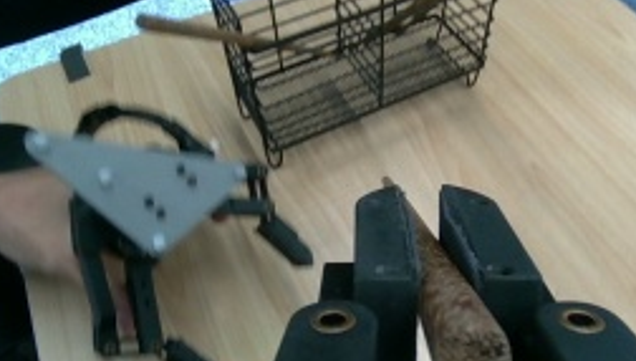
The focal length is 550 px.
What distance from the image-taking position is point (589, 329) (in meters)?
0.067

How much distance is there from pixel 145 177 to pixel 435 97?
309 millimetres

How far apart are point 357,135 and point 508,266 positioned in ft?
1.300

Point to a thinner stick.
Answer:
[205, 34]

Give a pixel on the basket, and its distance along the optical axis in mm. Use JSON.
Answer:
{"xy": [369, 39], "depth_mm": 479}

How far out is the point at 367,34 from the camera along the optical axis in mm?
482

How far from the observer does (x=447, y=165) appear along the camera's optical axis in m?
0.442

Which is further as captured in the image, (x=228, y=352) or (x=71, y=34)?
(x=71, y=34)

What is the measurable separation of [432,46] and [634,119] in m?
0.193

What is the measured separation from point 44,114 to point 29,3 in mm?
921

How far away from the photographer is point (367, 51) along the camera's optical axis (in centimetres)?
52.5

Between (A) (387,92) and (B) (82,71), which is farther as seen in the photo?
(B) (82,71)

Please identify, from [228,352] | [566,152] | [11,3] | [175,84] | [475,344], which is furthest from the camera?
[11,3]

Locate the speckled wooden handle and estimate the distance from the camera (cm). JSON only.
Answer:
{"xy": [458, 337], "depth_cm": 6.8}

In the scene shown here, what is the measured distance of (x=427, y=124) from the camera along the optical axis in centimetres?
47.0

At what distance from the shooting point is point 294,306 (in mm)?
383

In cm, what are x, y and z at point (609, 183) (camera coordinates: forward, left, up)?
(41.5, -23.2, -0.2)

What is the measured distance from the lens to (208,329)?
0.380 meters

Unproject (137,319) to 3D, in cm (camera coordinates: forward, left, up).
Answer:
(29.6, 9.4, -7.3)

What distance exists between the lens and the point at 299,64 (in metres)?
0.490
